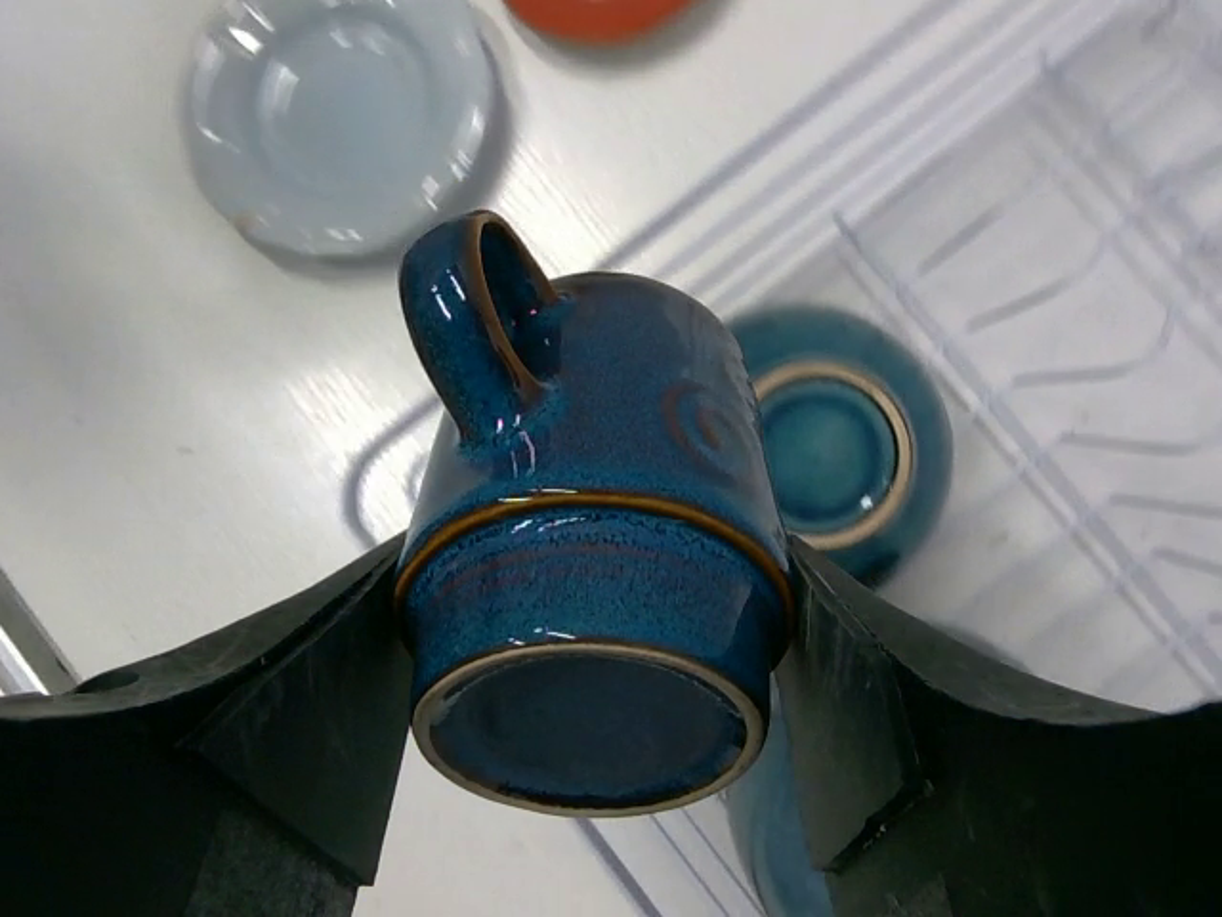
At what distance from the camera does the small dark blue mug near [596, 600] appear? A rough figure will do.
~0.10 m
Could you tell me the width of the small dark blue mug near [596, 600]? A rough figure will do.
~0.05 m
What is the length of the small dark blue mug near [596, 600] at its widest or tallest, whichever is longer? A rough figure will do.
~0.10 m
